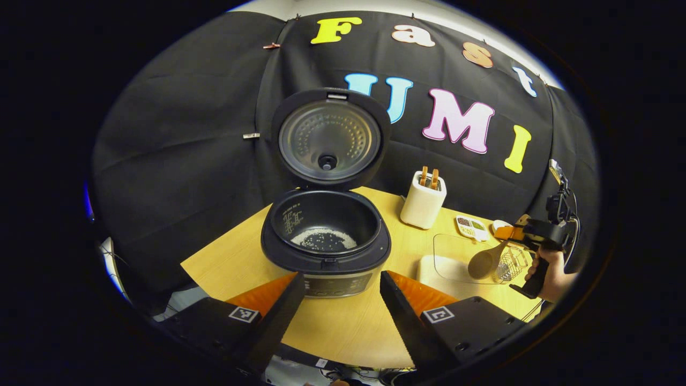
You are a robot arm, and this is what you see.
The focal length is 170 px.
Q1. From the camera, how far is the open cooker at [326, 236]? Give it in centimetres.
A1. ~42.0 centimetres

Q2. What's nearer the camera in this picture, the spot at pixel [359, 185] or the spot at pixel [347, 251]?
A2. The spot at pixel [347, 251]

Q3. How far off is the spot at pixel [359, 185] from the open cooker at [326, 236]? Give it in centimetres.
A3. ~16.8 centimetres

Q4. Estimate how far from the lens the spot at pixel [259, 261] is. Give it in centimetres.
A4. ~36.4 centimetres

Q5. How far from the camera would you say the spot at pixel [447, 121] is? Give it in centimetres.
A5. ~63.3 centimetres

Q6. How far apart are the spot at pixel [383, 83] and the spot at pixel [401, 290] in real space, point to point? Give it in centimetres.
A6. ~91.7 centimetres

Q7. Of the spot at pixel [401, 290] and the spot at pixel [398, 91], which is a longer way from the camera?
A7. The spot at pixel [398, 91]

